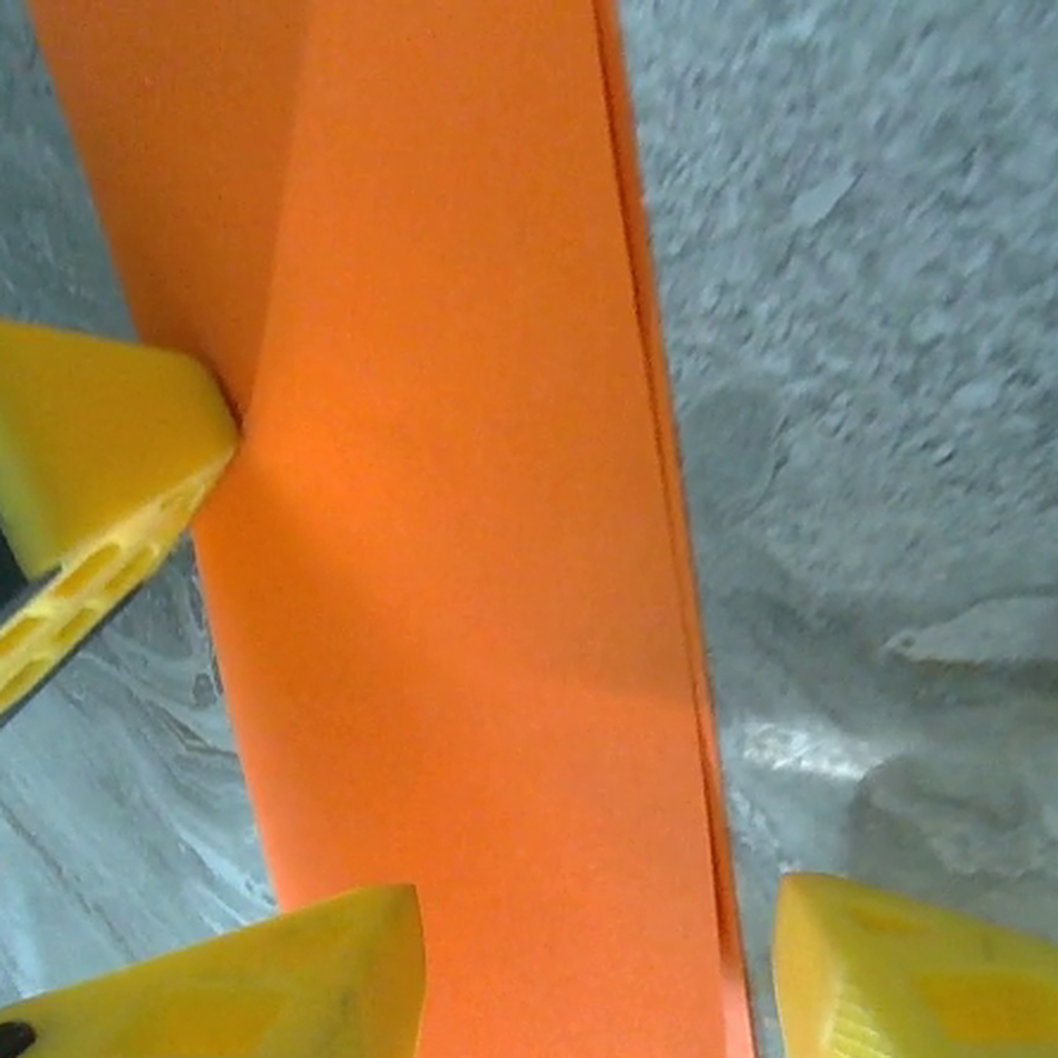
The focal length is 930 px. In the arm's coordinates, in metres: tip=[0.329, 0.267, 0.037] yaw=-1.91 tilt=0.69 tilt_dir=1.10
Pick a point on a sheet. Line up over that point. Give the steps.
Sheet: at (471, 597)
Going straight down, the gripper lands at: (705, 831)
Offset right in the image ≈ -0.034 m
Offset up in the image ≈ 0.022 m
Image right, in the arm's axes = (cos(yaw), sin(yaw)) = (cos(-1.91), sin(-1.91)) = (-0.333, -0.943)
Image up, in the arm's axes = (-sin(yaw), cos(yaw)) = (0.943, -0.333)
Move = offset right × image right + offset up × image up = -0.034 × (-0.333, -0.943) + 0.022 × (0.943, -0.333) = (0.032, 0.025) m
Goal = tip + move = (0.329, 0.267) + (0.032, 0.025) = (0.361, 0.292) m
Distance to move = √(0.032² + 0.025²) = 0.041 m
Lined up before the move (within 0.02 m)? 0.041 ≥ 0.02, so no
